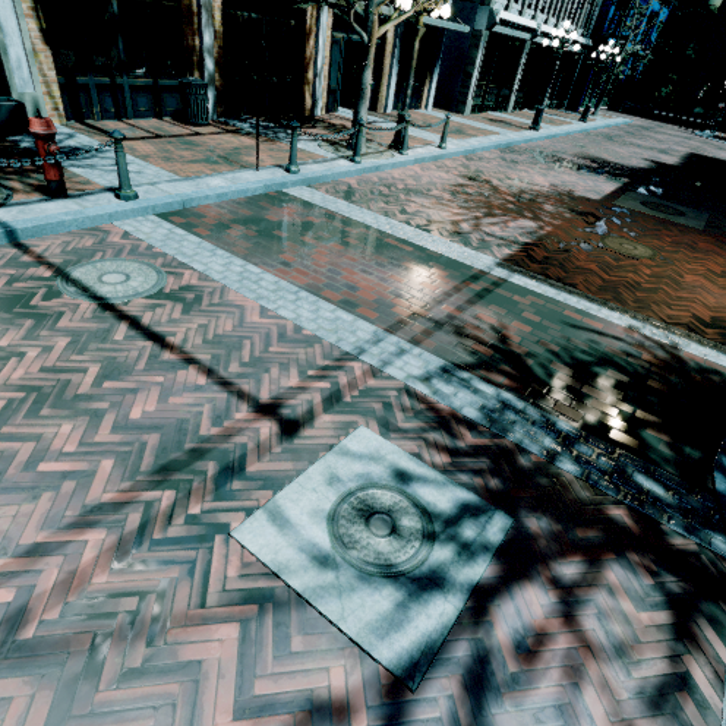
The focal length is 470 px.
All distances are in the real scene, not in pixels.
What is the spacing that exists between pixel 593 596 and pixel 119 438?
131 inches

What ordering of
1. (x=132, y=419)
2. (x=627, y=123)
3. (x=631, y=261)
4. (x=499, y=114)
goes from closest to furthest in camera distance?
(x=132, y=419), (x=631, y=261), (x=499, y=114), (x=627, y=123)

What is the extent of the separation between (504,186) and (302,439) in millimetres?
9846

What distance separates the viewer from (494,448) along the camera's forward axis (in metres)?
3.78

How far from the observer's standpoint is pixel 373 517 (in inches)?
121

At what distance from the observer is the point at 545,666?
2.45 meters

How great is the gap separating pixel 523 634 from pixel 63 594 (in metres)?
2.48

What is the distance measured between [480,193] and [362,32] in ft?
13.3

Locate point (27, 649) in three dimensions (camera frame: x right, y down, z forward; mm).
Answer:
(-1594, 1360, 2244)

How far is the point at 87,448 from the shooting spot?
10.7 ft

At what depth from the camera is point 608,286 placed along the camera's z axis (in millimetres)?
6987

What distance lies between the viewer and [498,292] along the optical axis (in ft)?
20.5

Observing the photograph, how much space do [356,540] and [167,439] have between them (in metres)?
1.56

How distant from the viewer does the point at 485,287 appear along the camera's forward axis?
20.7ft

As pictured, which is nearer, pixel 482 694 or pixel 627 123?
pixel 482 694

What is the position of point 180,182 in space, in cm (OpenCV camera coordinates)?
(-294, -292, 771)

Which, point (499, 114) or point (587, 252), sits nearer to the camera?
point (587, 252)

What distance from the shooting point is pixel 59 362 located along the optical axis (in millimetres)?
3953

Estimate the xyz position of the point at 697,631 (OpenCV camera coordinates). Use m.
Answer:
(2.00, 1.60, 2.71)

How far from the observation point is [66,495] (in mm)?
2943

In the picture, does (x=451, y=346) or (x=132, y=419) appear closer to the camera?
(x=132, y=419)

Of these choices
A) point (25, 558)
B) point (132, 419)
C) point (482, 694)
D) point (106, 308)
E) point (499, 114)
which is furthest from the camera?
point (499, 114)

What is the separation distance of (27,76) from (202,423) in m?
8.91
